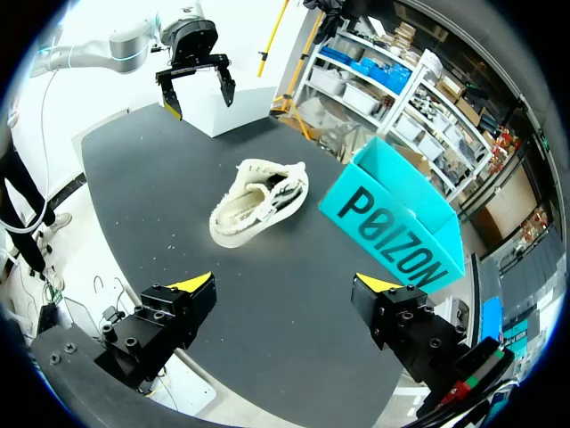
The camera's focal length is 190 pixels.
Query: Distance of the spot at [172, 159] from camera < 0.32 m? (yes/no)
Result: no
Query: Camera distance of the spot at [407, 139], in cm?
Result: 169.2
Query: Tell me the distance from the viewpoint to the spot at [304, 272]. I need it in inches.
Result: 13.6
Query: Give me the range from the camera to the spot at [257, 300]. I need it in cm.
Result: 28.9
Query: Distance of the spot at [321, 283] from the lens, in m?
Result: 0.343
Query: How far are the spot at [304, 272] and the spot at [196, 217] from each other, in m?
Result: 0.236
